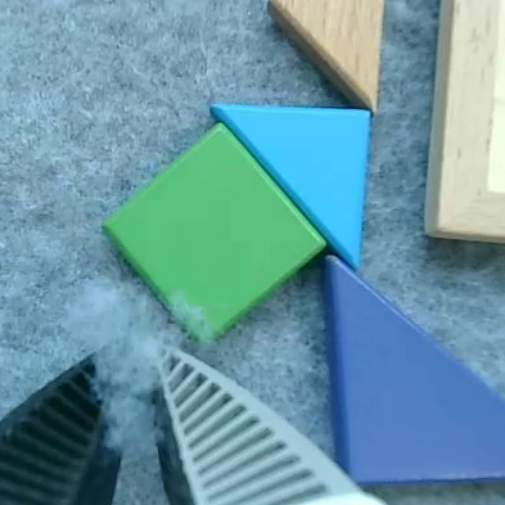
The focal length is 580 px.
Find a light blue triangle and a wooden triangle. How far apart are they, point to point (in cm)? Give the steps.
Light blue triangle: pixel (312, 166), depth ≈ 12.1 cm
Wooden triangle: pixel (343, 12), depth ≈ 12.1 cm
Offset in the image plane ≈ 3.3 cm
Depth offset = 12.1 − 12.1 = 0.0 cm
Straight-line distance = √(offset in the image plane² + depth offset²) = √(3.3² + 0.0²) = 3.3 cm
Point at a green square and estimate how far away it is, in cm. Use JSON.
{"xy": [210, 228], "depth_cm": 12.1}
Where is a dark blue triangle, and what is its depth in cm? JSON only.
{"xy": [405, 398], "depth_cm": 11.5}
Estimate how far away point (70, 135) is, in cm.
13.5
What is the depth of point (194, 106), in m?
0.133
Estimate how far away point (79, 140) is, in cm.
13.4
